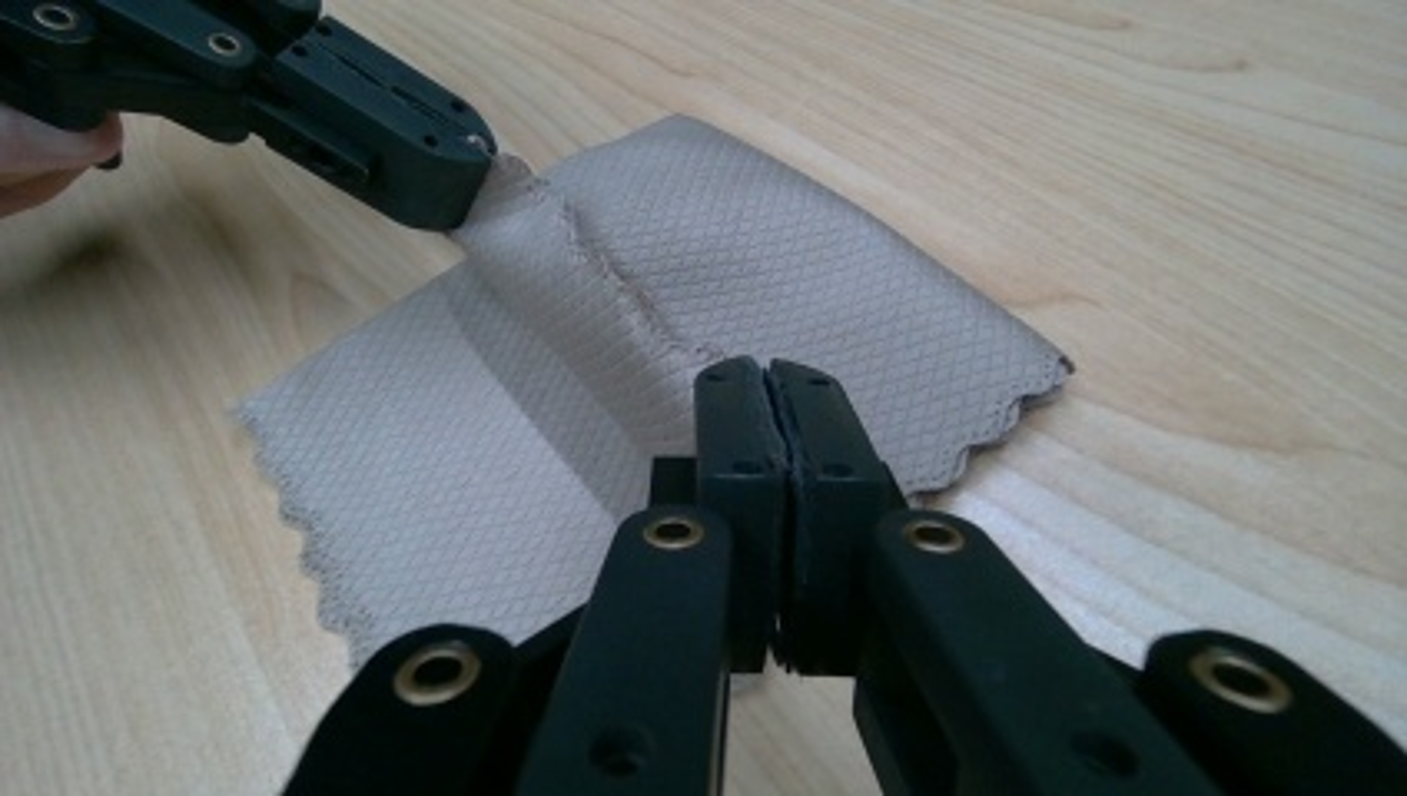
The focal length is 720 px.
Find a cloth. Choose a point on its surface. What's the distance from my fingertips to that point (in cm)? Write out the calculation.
Where the fingertips would meet: at (759, 439), depth ≈ 11.2 cm
Cloth: at (462, 436), depth ≈ 16.0 cm
Ahead = object depth - fingertip depth = 16.0 - 11.2 = 4.8 cm
Right of the fingertips ≈ -6.2 cm
Down from the fingertips ≈ 0.2 cm
Distance = sqrt(ahead^2 + right^2 + down^2) = sqrt(4.8^2 + (-6.2)^2 + 0.2^2) = 7.8 cm
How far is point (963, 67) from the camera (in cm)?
20.7
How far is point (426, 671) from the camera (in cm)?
5.9
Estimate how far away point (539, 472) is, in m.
0.15
